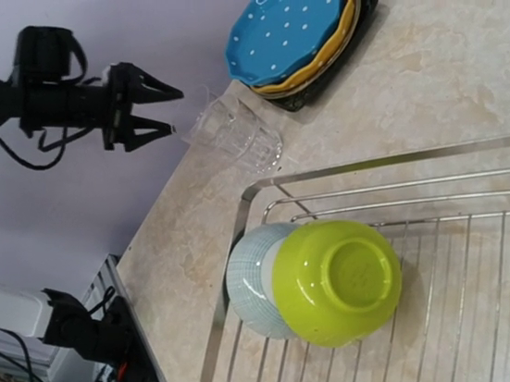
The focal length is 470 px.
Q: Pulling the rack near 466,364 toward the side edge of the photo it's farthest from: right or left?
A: left
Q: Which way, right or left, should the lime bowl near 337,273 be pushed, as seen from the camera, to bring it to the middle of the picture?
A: left
